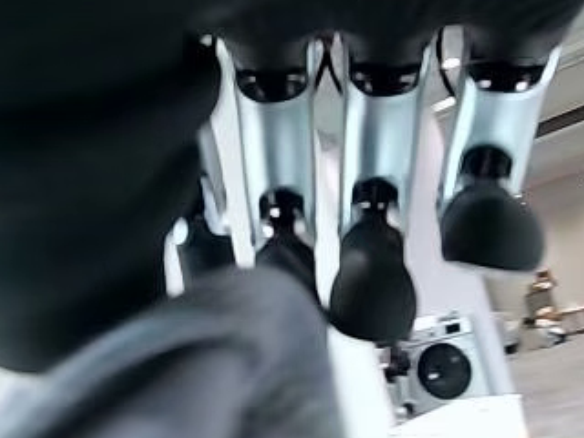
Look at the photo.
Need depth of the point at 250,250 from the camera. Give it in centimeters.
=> I'd say 13.7 cm.
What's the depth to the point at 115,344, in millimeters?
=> It's about 72 mm away.
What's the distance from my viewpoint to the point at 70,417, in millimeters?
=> It's roughly 66 mm from the lens.
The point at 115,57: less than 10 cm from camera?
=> Yes.
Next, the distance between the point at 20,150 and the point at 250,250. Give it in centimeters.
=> It comes to 7.7 cm.
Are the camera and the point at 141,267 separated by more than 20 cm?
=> No.
